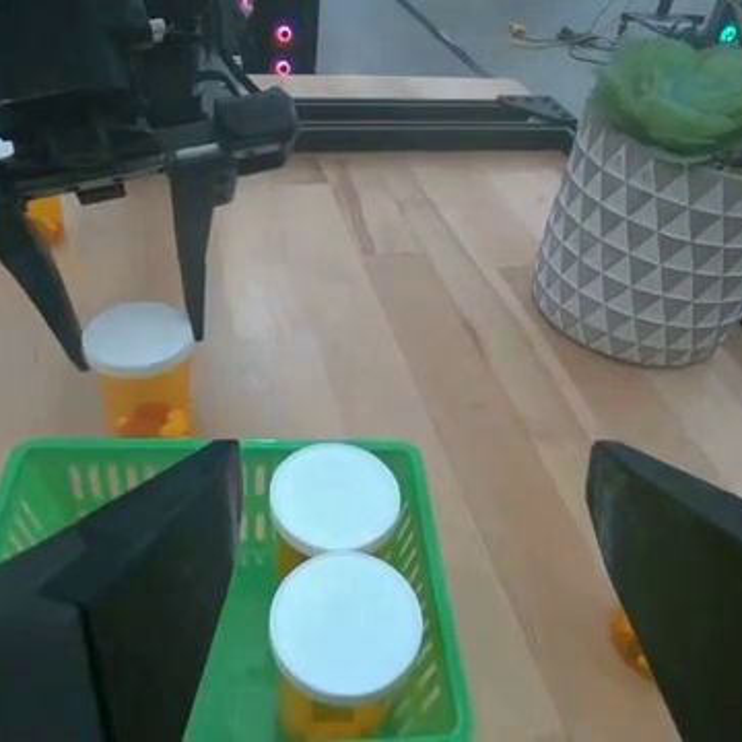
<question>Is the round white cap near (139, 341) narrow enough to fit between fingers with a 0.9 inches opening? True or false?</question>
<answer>False.</answer>
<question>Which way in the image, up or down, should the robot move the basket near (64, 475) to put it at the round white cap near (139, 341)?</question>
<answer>Up.</answer>
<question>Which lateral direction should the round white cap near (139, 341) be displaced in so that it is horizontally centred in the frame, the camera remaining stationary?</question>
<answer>Right.</answer>
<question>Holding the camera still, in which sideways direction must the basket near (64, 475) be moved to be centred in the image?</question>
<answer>Right.</answer>
